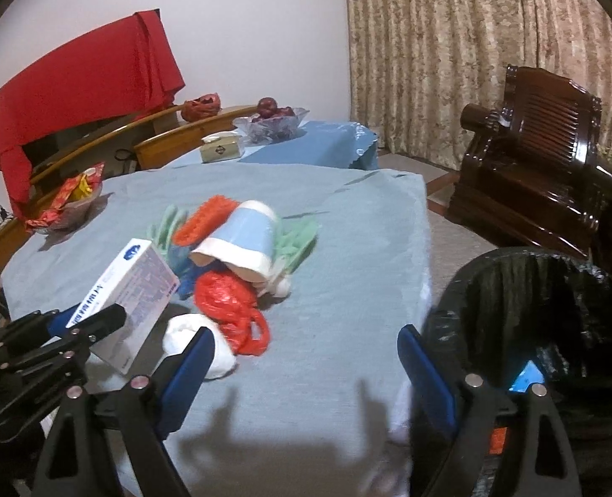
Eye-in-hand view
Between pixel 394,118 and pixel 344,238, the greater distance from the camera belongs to pixel 394,118.
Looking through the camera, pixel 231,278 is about twenty-two centimetres away.
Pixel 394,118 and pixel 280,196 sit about two hundred sixteen centimetres from each other.
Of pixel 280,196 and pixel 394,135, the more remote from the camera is pixel 394,135.
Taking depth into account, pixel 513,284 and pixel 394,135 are two hundred thirty-one centimetres apart.
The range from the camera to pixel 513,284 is twenty-four centimetres.
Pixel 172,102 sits one hundred nineteen centimetres from the camera.
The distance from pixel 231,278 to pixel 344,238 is sixteen centimetres.
